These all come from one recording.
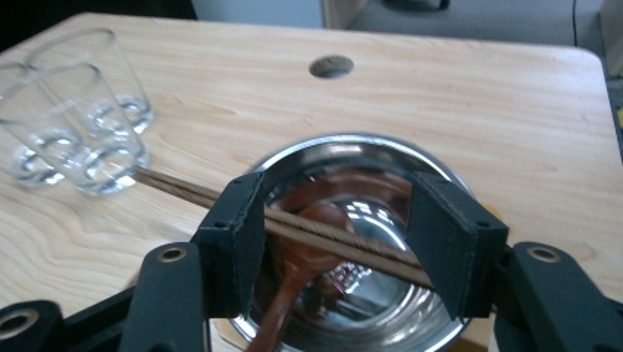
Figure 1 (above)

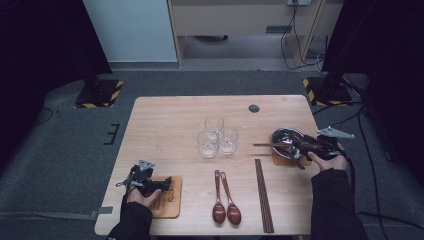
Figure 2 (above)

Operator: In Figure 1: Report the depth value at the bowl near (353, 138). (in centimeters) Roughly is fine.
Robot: 20 centimeters
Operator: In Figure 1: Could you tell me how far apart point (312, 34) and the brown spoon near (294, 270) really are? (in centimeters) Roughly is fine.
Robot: 34 centimeters
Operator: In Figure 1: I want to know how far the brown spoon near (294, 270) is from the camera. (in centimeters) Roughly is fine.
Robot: 16 centimeters
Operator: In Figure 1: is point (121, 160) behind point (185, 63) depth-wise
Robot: no
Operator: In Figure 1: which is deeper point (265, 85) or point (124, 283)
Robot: point (265, 85)
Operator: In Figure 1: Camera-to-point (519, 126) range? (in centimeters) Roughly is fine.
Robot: 26 centimeters
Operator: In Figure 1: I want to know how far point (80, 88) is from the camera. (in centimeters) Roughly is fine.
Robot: 26 centimeters
